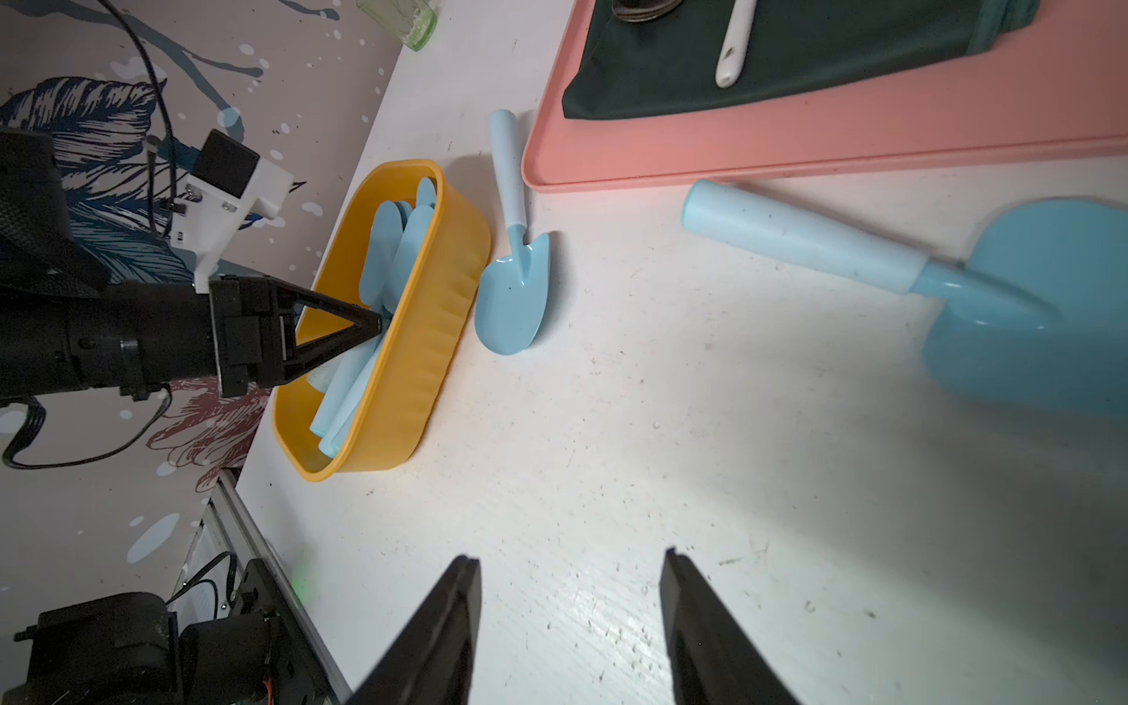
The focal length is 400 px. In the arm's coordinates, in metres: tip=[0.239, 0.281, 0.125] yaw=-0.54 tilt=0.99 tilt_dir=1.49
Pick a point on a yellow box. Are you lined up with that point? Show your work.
Yellow box: at (420, 341)
Spot straight below the gripper: (708, 547)
Gap right in the picture ~ -0.184 m
Gap up in the picture ~ 0.125 m
Picture right, in the arm's axes = (cos(yaw), sin(yaw)) = (cos(-0.54), sin(-0.54)) = (0.858, -0.514)
Picture up, in the arm's axes = (-sin(yaw), cos(yaw)) = (0.514, 0.858)
Move = gap right * picture right + gap up * picture up = -0.184 * (0.858, -0.514) + 0.125 * (0.514, 0.858) = (-0.094, 0.202) m
Goal = tip + move = (0.239, 0.281) + (-0.094, 0.202) = (0.145, 0.483) m
Length of the move = sqrt((-0.094)**2 + 0.202**2) = 0.223 m
Lined up (within 0.02 m)? 0.223 >= 0.02, so no
